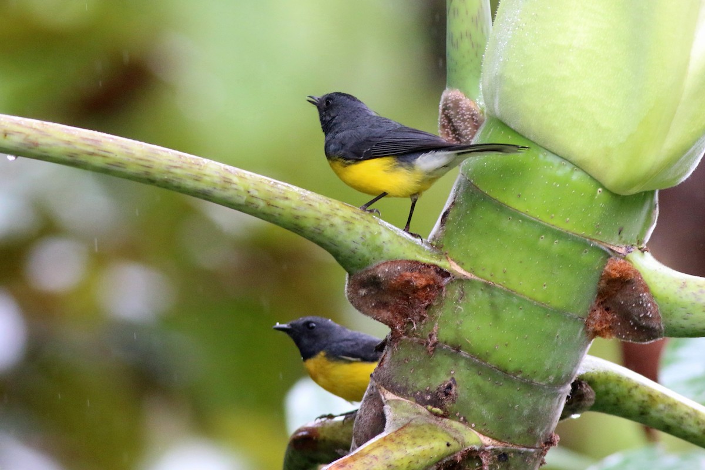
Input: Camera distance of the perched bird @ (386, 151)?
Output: 677 millimetres
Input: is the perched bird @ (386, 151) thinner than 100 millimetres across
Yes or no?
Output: Yes
